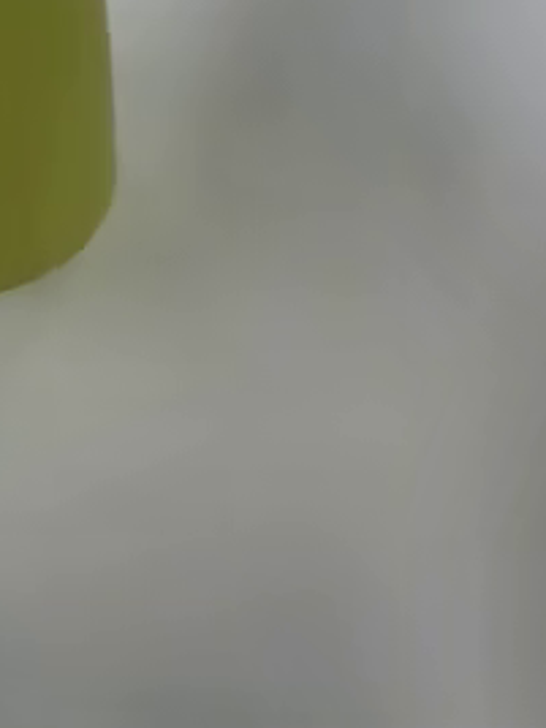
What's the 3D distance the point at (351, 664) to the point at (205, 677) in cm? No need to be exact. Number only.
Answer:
6
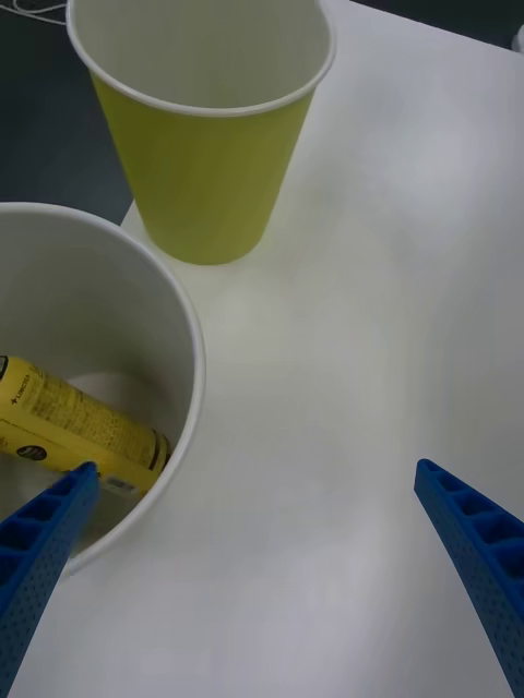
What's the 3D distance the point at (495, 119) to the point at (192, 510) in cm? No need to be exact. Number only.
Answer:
74
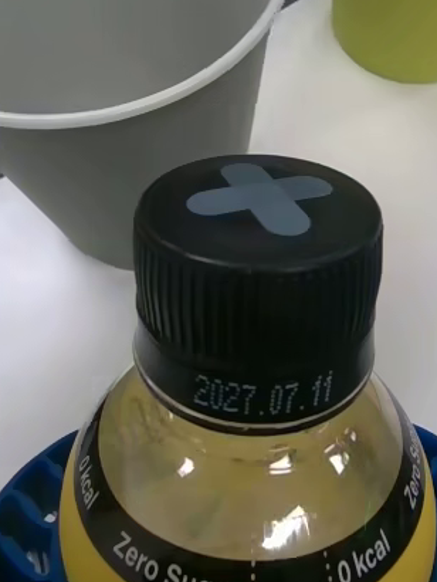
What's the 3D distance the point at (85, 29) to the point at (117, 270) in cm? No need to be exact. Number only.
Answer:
18
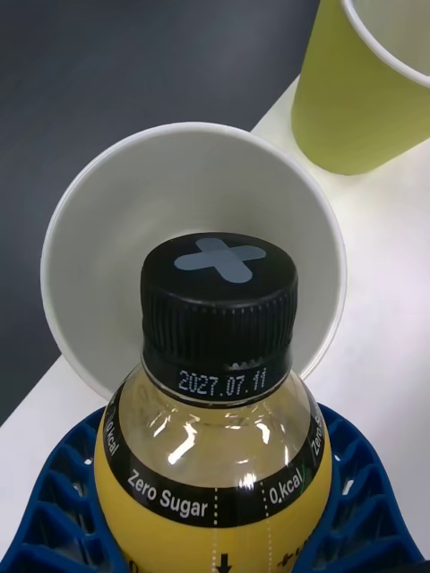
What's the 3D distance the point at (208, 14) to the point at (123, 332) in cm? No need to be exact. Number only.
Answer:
114
